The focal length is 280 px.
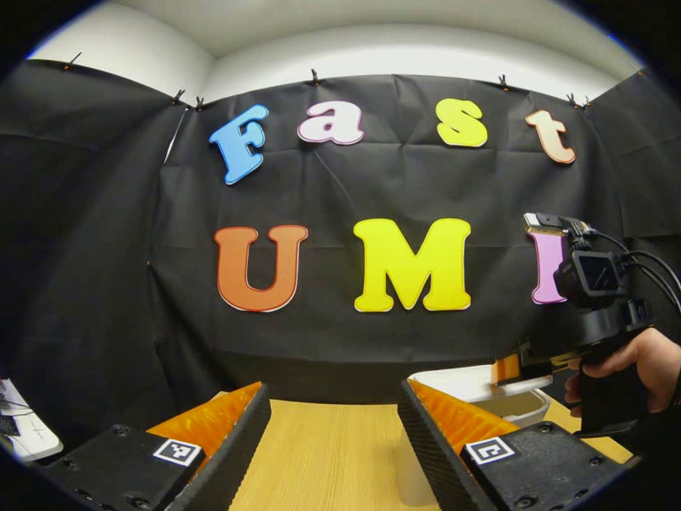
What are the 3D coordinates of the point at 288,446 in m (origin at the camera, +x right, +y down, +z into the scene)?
(-0.123, 0.506, 0.474)

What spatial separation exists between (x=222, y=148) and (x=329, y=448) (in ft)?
3.554

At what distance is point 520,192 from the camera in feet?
2.413

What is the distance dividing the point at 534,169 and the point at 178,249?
1252 millimetres

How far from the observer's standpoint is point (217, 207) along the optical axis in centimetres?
81.0

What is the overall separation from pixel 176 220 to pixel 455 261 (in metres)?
0.913

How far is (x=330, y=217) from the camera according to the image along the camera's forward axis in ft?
2.584

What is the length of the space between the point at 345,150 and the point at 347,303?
0.535 meters

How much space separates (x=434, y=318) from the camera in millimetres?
744

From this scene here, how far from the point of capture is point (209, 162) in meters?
0.828

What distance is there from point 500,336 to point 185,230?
1.103 meters

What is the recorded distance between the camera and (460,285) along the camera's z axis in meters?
0.747

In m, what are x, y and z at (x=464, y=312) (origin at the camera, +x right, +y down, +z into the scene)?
(0.380, 0.192, 0.743)

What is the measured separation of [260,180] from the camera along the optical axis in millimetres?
807

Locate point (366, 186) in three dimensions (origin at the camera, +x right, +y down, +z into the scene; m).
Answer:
(0.077, -0.235, 0.783)

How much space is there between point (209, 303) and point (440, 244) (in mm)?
747

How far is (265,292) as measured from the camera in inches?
30.73

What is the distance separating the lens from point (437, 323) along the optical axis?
0.743 metres
